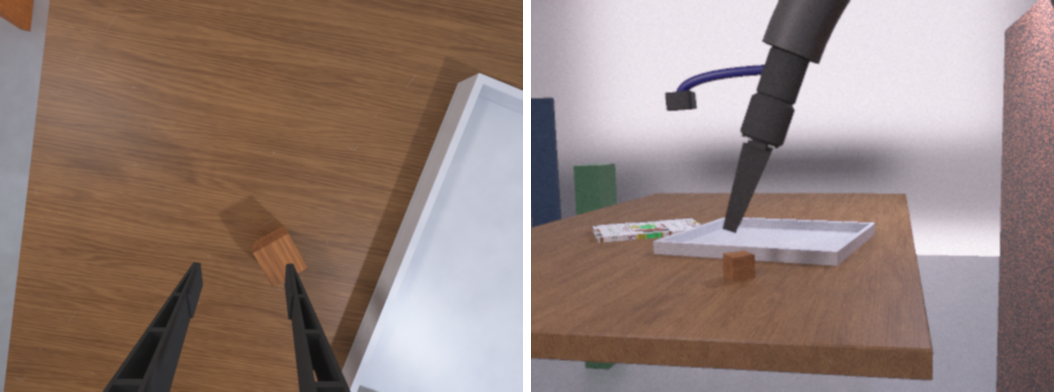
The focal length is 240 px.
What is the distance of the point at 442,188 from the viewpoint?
22.1cm

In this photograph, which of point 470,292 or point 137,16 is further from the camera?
point 470,292

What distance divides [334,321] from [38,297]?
0.906 ft

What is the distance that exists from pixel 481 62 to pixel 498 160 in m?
0.090

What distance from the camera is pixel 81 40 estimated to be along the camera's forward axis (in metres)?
0.207

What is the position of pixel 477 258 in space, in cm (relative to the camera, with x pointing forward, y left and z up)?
(22.6, -20.3, -5.9)

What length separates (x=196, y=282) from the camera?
5.36 inches

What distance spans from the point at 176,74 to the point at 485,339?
0.380m

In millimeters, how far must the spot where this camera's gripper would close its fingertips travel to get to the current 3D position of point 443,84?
239

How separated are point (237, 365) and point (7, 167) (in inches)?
58.27

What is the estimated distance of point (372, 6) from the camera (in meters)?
0.211

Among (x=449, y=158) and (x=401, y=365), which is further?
(x=401, y=365)

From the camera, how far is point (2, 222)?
113.2 cm

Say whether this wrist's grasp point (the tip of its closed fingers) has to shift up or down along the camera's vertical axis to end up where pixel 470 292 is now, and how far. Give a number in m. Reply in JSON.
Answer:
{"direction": "down", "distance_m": 0.043}

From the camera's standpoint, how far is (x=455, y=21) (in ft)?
0.702

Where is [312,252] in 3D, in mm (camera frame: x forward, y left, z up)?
(225, -47, -53)

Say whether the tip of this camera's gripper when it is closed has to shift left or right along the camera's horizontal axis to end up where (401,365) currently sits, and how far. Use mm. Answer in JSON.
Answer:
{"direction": "right", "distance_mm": 145}

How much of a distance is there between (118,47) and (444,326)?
391 millimetres

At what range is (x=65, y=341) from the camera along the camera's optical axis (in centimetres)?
22.5

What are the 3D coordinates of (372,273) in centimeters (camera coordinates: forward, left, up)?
(22.8, -10.5, -7.3)

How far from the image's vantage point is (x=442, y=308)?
0.750ft

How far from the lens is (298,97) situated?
215 millimetres

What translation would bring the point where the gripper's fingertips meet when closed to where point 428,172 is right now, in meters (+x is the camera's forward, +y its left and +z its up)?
(0.065, -0.159, 0.070)

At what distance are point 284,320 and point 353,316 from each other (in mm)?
66
